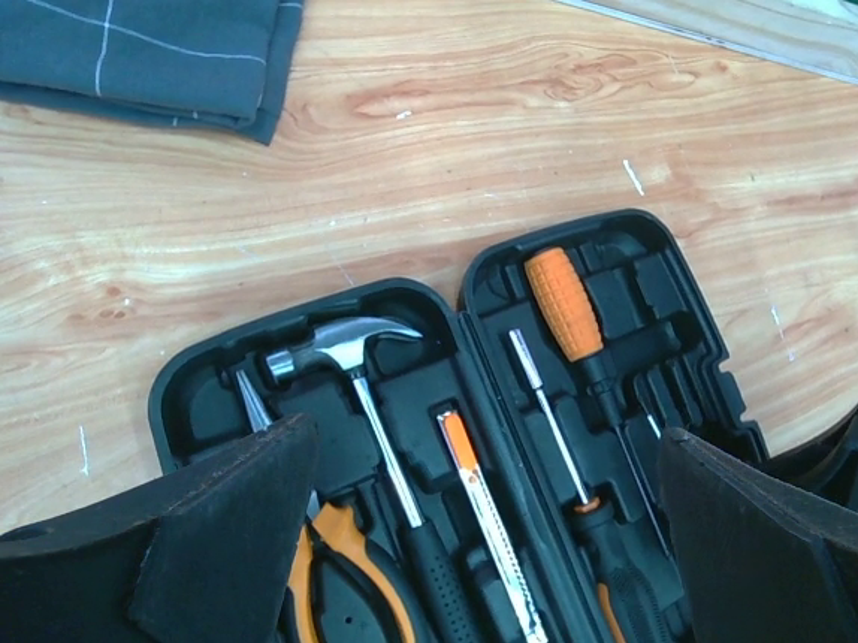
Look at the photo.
Operator: If a wiper moved leftward across the whole photo, which would it pass later, the hammer at (337, 343) or the screwdriver at (625, 597)?
Robot: the hammer
Operator: If you cropped inward from the left edge of this photo, which would be cut off first, the hammer at (337, 343) or the screwdriver at (625, 597)?
Robot: the hammer
Operator: If the case at (665, 352) were pushed a little toward the right edge of the frame, would it get farther from the centre?
Robot: yes
